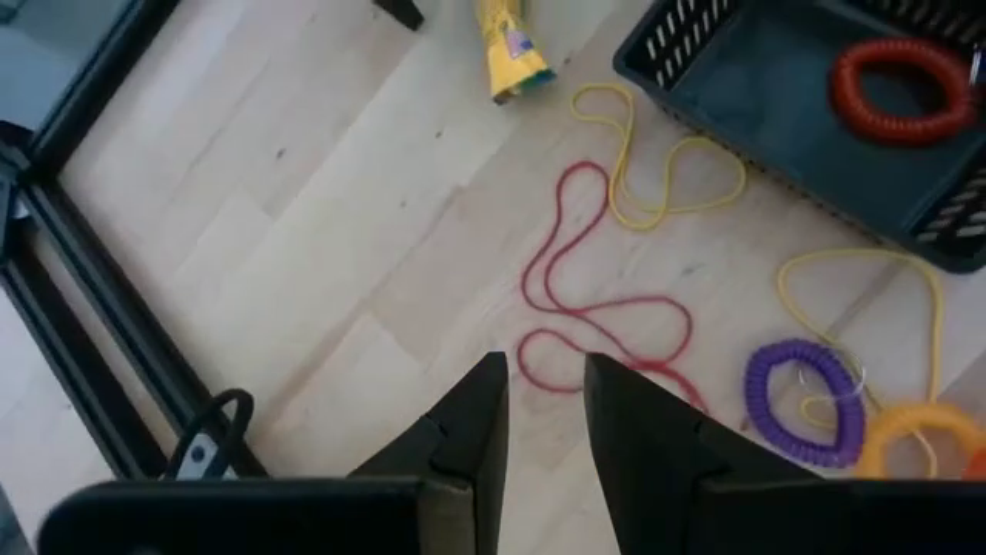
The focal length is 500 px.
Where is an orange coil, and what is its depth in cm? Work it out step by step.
Position in the image: (912, 131)
Edge pixels: (903, 39), (903, 144)
Size in the image = 144 - 39 = 105 px
Real size ≈ 4.6 cm
Distance from the camera = focal length * real size / size in the image = 500 * 4.6 / 105 = 21.9 cm
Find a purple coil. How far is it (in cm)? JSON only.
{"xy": [837, 455], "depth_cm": 20.5}
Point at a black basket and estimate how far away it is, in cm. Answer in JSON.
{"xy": [727, 59], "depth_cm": 24.9}
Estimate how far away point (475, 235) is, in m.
0.287
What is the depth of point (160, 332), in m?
0.357
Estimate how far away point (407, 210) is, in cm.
30.5
